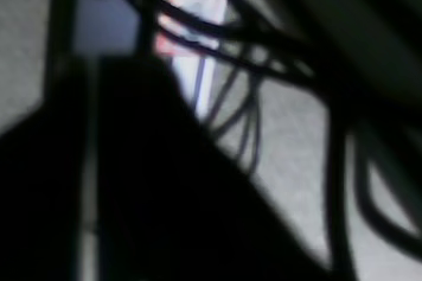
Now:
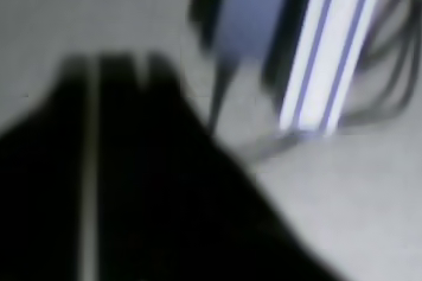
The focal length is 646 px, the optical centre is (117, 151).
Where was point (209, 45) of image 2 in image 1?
hidden
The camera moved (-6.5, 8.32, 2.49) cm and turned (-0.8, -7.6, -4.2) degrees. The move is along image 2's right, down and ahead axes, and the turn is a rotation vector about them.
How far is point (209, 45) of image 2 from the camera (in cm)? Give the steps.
Same point in image 1: hidden, so can't triangulate
Depth by eye ~ 65.1 cm
